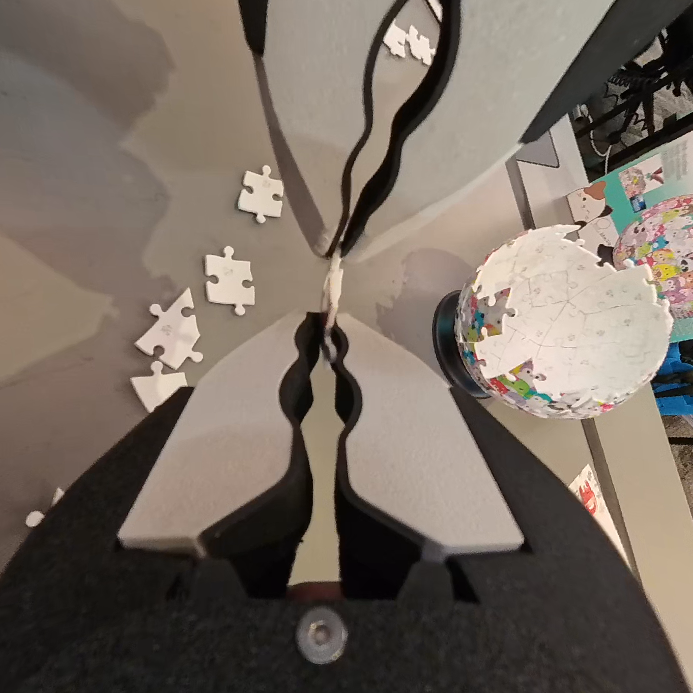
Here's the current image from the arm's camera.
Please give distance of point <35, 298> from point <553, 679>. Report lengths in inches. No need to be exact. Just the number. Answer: 9
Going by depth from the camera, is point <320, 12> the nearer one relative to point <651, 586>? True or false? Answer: true
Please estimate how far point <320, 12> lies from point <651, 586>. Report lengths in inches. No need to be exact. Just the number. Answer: 22
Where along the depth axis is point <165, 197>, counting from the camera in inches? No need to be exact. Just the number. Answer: 9
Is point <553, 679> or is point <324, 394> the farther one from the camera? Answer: point <324, 394>
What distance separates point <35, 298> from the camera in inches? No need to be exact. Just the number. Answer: 7
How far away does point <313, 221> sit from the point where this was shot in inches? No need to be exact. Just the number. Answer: 4
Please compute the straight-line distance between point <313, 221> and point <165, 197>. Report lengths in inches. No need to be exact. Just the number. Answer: 6
